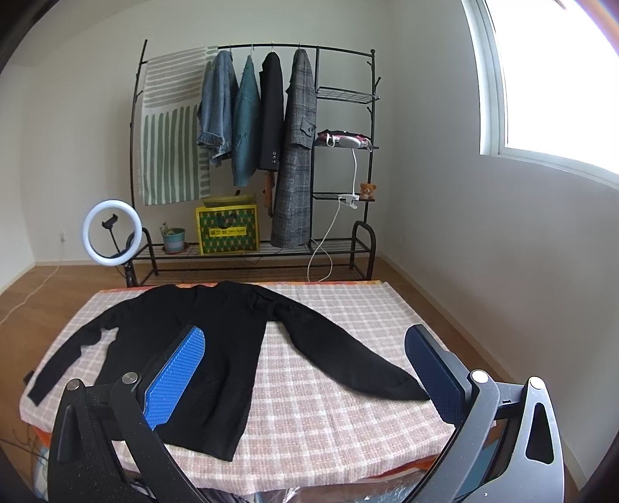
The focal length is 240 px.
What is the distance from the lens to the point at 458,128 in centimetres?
92.1

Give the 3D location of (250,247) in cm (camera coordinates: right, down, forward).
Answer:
(-29.3, -5.9, 125.2)

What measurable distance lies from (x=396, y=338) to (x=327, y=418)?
298 millimetres

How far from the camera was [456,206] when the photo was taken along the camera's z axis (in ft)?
3.424

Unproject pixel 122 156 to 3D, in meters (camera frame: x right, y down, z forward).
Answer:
(-1.312, -0.727, 1.221)

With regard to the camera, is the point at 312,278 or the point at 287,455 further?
the point at 312,278

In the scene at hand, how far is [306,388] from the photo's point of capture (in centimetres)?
43.0

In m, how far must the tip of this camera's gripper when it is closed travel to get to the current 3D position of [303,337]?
0.463

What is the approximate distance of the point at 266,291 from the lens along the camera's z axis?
752 mm

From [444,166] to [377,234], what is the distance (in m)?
0.846

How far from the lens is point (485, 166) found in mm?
807

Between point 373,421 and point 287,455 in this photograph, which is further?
point 373,421

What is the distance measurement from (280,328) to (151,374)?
1.823 ft

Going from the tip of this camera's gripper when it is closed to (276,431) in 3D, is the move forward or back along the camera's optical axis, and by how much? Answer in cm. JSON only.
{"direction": "forward", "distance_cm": 20.6}

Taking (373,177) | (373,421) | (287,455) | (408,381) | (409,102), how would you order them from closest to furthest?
(287,455)
(373,421)
(408,381)
(409,102)
(373,177)

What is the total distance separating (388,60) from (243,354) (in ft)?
6.840

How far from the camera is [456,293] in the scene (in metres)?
1.067

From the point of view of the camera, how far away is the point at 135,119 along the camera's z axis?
36.23 inches

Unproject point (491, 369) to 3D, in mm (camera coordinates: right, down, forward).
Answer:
(844, 505, 750)

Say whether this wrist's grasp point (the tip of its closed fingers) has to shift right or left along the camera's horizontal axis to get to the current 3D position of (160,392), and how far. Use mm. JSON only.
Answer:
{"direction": "left", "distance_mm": 52}

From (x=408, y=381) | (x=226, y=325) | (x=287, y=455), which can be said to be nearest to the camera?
(x=287, y=455)

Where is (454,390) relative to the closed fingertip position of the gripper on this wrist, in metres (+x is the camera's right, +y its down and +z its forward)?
(0.050, 0.009, -0.068)

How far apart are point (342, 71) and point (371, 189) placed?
91.4cm

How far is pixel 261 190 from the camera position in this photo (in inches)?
51.81

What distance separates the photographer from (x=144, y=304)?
63.4cm

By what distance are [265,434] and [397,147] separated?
179.4 centimetres

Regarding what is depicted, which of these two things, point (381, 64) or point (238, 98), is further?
point (381, 64)
